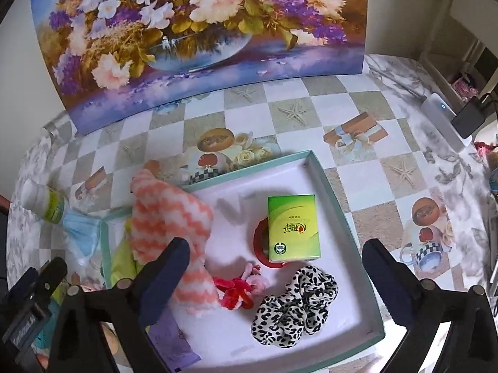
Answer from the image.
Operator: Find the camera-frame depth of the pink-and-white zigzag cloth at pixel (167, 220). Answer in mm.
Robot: 149 millimeters.
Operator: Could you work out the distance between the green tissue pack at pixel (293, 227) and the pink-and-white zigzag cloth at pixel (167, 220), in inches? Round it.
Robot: I get 4 inches.
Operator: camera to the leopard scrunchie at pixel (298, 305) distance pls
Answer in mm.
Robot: Close to 170 millimeters.
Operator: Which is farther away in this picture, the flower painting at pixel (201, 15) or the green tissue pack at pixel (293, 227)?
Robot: The flower painting is further.
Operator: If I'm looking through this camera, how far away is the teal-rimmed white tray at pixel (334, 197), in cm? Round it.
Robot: The teal-rimmed white tray at pixel (334, 197) sits about 22 centimeters away.
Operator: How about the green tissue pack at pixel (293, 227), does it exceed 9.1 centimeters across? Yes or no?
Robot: no
